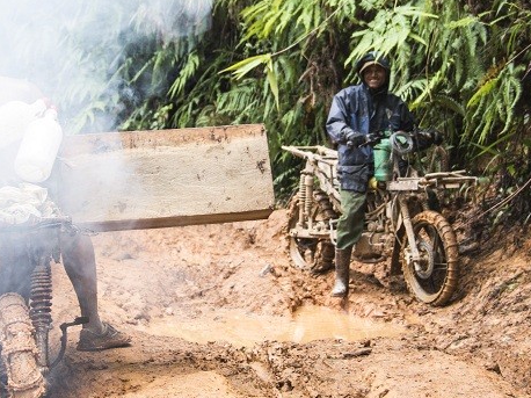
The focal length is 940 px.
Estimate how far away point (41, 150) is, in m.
4.645
